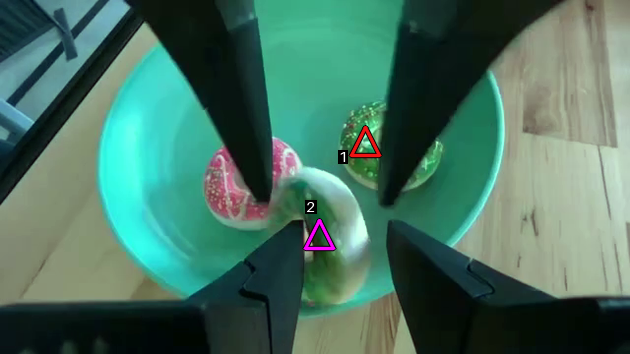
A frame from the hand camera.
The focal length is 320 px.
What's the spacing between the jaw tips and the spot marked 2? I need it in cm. approximately 1.2 centimetres
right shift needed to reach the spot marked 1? yes
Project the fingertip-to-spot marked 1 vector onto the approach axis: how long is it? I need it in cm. approximately 5.0 centimetres
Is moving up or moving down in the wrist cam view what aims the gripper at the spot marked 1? up
